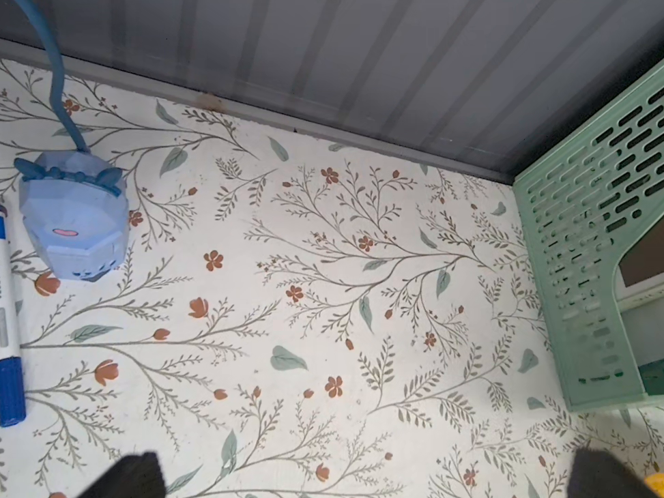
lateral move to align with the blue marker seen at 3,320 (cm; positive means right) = -22.9
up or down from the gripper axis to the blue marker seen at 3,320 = down
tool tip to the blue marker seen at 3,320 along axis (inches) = 6.8
